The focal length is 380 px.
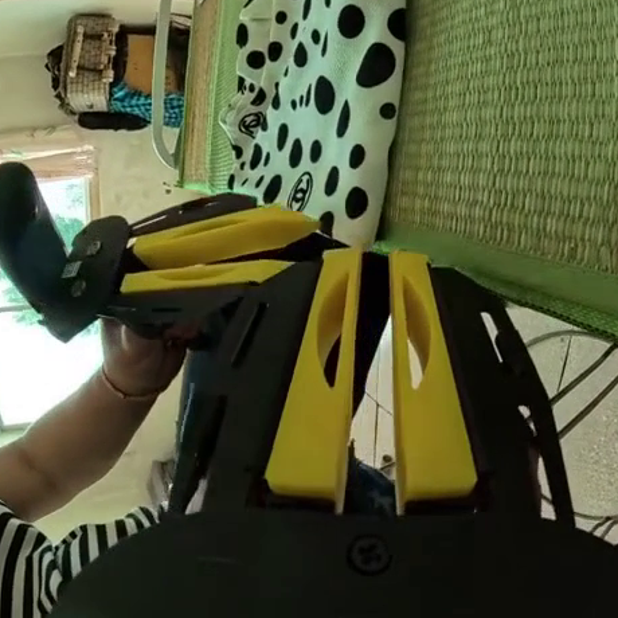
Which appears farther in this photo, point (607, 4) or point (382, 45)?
point (382, 45)

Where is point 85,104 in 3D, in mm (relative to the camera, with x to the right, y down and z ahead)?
(-1329, -1103, 1778)

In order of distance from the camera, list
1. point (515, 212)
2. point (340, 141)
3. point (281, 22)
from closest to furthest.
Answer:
point (515, 212)
point (340, 141)
point (281, 22)

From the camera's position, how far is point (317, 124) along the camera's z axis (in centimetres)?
22.7

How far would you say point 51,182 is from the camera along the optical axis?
7.685 ft

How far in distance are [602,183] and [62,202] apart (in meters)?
3.162

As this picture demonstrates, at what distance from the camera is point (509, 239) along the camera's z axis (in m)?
0.124

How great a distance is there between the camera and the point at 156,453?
3557 mm

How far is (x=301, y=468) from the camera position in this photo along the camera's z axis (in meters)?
0.067

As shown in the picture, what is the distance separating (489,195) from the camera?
0.130m

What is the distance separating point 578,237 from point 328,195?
0.150 m

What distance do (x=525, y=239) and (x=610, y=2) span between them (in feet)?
0.289

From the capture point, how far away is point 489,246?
0.133 metres

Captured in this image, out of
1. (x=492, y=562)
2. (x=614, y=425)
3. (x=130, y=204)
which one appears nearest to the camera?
(x=492, y=562)

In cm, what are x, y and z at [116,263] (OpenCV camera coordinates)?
(-9.4, -1.9, 17.1)

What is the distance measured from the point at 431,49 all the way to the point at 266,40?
0.201 meters

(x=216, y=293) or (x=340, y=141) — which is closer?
(x=216, y=293)

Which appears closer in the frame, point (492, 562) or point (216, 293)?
point (492, 562)

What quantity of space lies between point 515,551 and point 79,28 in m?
2.369

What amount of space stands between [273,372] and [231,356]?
1.1 cm

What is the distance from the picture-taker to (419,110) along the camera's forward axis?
0.159m

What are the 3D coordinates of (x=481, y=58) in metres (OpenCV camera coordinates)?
(0.066, -0.099, 0.117)

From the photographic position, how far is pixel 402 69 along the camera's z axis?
0.163 m
